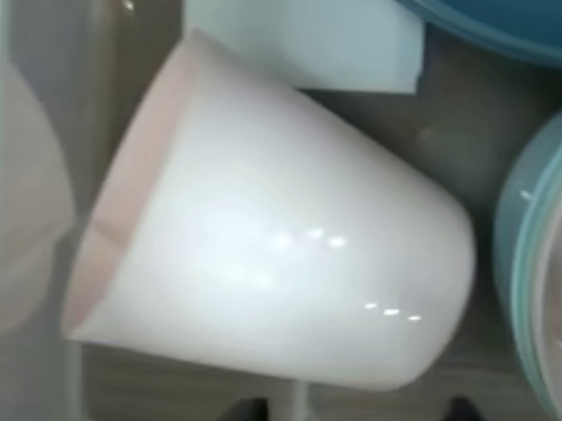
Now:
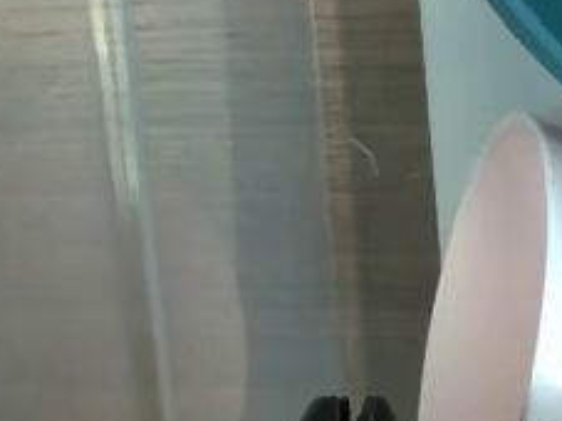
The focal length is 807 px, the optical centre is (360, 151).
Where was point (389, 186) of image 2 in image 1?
[147, 8]
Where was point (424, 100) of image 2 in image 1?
out of view
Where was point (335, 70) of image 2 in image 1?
out of view
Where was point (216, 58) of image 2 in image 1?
out of view
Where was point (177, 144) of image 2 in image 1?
out of view
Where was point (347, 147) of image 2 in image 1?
out of view
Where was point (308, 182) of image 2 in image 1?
out of view
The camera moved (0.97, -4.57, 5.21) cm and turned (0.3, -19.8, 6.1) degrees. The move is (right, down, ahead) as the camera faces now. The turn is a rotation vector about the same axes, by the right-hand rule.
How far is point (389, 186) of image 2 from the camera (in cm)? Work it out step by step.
In image 1: (147, 8)
Lens distortion: small
Corrected for the turn = (147, 8) rotated by (-0.3, 19.8, -6.1) degrees = (417, 25)
Disparity in y = 25 - 186 = -161 px
Pixels from centre = 25 - 151 = -126 px
Depth = (focal length · move down - pixels from centre · move ahead) / disparity = (807 · (-4.57) - (-126) · 5.21) / (-161) = (-3687.99 - (-656.46)) / (-161) = -3031.53 / (-161) = 18.8 cm
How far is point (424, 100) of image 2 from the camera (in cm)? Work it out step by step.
In image 1: out of view, so can't triangulate
Depth by eye ≈ 18.2 cm
